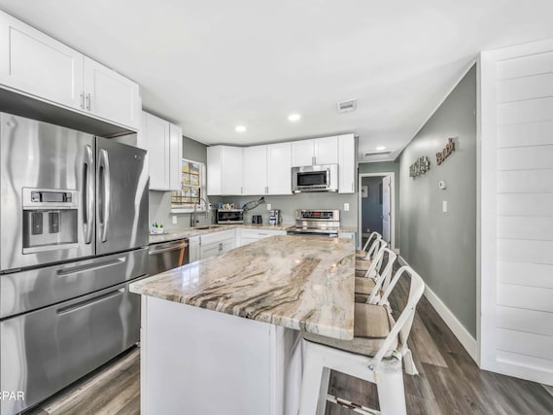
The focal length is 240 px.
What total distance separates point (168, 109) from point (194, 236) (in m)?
1.56

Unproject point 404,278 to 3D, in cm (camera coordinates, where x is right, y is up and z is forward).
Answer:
(212, -118, 407)

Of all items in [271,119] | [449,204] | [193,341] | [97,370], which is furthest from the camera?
[271,119]

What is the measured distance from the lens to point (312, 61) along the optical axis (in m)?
1.92

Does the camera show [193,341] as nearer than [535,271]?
Yes

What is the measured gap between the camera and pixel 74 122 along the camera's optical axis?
192 centimetres

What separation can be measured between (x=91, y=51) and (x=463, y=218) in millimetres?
3317

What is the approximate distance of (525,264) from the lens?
1.81 meters

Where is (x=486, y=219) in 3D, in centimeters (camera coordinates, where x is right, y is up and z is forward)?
(157, -9, 187)

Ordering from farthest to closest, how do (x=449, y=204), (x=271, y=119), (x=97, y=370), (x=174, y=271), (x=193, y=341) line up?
1. (x=271, y=119)
2. (x=449, y=204)
3. (x=97, y=370)
4. (x=174, y=271)
5. (x=193, y=341)

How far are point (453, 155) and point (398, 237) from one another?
3.78m

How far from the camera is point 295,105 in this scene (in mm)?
2723

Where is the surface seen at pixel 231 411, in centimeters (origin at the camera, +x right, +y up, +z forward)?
(-19, -84, 97)

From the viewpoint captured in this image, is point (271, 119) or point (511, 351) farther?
point (271, 119)

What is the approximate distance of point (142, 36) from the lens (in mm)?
1566

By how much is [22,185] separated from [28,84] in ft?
2.08

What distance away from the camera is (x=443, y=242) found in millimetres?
2720

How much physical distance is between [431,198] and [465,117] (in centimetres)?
123

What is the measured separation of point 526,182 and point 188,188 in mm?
3798

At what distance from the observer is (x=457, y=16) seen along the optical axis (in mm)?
1505

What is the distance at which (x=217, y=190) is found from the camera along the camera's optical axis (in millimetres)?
4209

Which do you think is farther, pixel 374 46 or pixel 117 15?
pixel 374 46

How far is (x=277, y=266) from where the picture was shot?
1.48 meters
